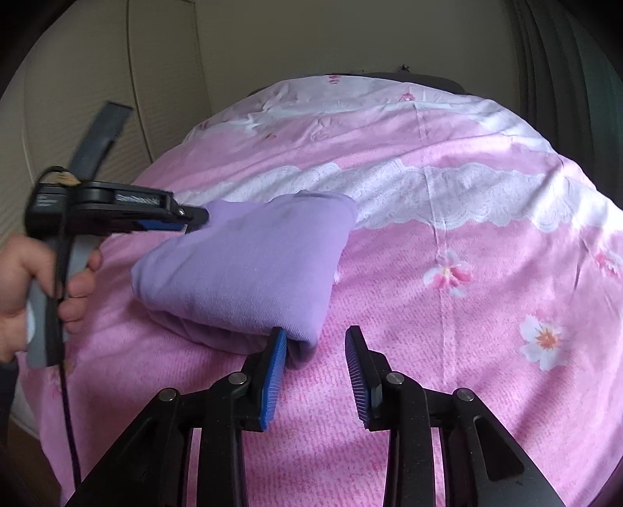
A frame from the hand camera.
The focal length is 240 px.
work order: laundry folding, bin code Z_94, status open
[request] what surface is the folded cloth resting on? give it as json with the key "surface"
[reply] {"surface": "bed"}
[request] For this image, determine the depth of the purple garment at (249, 268). [m] Answer in JSON.
[reply] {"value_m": 0.156}
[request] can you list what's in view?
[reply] there's a folded purple cloth on a bed with a pink and white cover, a hand holding a black and grey gripper tool, black gripper jaws with blue pads, and a dark curtain at the back.
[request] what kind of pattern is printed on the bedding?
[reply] flowers and lacy white bands
[request] Farther one, the spot at (301, 159) or the spot at (433, 280)? Answer in JSON.
[reply] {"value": "spot at (301, 159)"}
[request] camera distance: the pink flowered bed at (447, 312) less than the spot at (159, 96)? Answer in JSON.
[reply] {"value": true}
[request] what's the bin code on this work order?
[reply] Z_94
